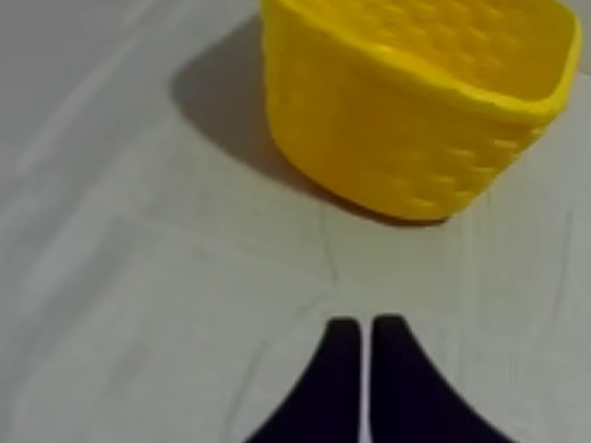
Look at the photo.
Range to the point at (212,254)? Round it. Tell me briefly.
The z-distance from the camera to the point at (212,254) is 37 centimeters.
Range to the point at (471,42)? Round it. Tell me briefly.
The z-distance from the camera to the point at (471,42) is 53 centimeters.
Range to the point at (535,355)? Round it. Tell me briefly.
The z-distance from the camera to the point at (535,355) is 37 centimeters.
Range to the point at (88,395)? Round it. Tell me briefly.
The z-distance from the camera to the point at (88,395) is 29 centimeters.
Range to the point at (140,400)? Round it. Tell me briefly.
The z-distance from the camera to the point at (140,400) is 29 centimeters.
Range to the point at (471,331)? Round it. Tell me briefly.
The z-distance from the camera to the point at (471,331) is 37 centimeters.
